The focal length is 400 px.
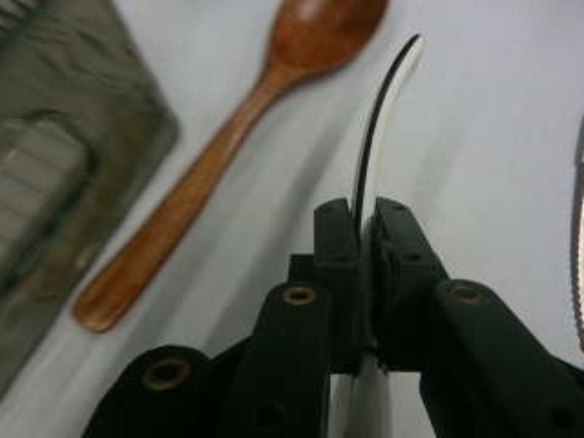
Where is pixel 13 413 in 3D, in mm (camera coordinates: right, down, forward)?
(-89, 62, 133)

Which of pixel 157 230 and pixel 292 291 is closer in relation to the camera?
pixel 292 291

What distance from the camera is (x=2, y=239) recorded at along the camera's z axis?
12.2 centimetres

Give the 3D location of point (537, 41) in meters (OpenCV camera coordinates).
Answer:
(0.109, -0.079, 0.167)

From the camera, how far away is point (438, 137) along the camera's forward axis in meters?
0.156

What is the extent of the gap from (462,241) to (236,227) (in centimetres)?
8.4

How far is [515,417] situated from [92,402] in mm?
132

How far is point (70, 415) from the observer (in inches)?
5.19

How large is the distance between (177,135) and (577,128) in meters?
0.162

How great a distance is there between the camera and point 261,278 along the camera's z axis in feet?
0.466

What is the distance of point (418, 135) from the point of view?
156mm

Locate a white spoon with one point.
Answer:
(382,117)

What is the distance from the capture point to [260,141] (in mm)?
158

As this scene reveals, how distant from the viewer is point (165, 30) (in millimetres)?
176

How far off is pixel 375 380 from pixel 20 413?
0.388ft

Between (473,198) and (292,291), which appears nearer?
(292,291)

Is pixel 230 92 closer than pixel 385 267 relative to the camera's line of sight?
No

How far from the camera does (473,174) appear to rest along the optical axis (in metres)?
0.150
